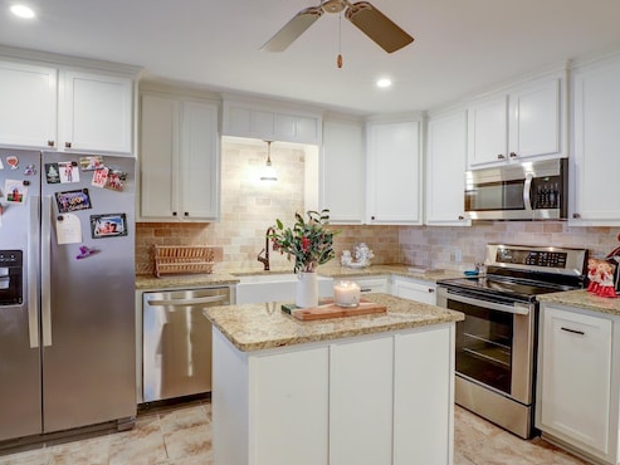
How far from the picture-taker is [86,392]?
8.23ft

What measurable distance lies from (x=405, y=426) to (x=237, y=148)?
9.19ft

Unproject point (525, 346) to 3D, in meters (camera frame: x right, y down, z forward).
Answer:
(1.38, 0.73, 2.65)

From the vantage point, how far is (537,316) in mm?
2628

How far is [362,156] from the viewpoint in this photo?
4154 mm

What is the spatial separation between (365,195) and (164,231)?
2.02 m

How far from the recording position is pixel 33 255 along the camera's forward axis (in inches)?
90.6

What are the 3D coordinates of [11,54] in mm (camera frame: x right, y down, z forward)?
(-1882, -1123, 2417)

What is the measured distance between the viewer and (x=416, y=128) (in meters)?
3.93

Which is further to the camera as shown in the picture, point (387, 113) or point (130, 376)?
point (387, 113)

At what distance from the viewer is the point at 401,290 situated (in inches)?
148

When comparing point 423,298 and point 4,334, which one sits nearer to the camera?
point 4,334

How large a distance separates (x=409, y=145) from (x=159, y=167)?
2.35m

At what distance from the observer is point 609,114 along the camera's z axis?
2544 millimetres

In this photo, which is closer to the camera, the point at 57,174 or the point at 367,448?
the point at 367,448

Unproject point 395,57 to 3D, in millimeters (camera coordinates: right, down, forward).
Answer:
(554, -1148, 2629)

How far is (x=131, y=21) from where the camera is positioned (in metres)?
2.12

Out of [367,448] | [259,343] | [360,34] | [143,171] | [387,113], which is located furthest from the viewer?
[387,113]

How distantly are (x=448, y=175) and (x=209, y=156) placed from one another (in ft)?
7.01

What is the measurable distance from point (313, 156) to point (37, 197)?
240cm

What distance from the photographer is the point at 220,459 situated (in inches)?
73.3

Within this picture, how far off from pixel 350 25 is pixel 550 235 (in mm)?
2261

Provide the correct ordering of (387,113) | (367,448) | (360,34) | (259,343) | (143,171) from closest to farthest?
(259,343), (367,448), (360,34), (143,171), (387,113)
